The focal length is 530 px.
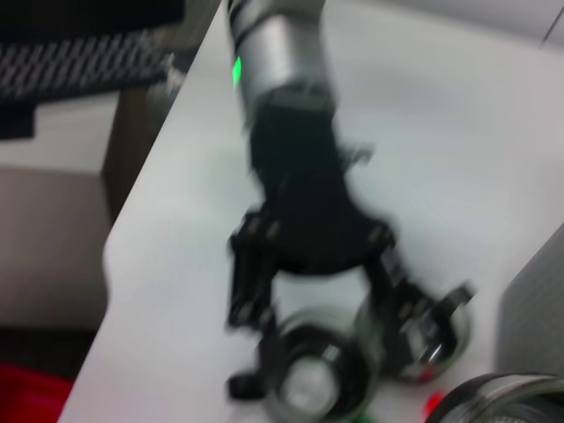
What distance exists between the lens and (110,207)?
2.546ft

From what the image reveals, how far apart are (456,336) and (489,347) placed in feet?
0.227

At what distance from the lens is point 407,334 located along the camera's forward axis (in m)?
0.315

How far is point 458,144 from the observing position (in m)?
0.557

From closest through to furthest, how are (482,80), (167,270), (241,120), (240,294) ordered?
(240,294) < (167,270) < (241,120) < (482,80)

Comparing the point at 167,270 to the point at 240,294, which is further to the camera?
the point at 167,270

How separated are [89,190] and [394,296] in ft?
1.733

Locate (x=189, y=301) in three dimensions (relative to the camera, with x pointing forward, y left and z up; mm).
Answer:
(415, 76, -68)

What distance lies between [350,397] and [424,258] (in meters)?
0.159

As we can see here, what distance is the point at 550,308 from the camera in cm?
33.3

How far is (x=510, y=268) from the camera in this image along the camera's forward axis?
473 mm

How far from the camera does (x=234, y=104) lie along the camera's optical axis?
1.795 ft

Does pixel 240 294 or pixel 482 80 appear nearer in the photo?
pixel 240 294

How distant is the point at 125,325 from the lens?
397 mm

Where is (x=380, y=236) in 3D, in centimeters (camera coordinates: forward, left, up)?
(30.0, -5.2, -1.2)

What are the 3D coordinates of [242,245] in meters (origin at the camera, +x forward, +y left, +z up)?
(0.284, 0.024, -0.016)

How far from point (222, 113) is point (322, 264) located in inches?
11.72

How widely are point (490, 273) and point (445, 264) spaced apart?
0.130 feet

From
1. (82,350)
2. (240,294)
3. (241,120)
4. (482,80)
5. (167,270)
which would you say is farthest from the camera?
(82,350)

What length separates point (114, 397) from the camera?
0.365 m

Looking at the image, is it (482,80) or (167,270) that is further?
(482,80)

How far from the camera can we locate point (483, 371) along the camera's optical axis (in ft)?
1.348

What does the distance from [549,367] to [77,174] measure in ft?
1.949
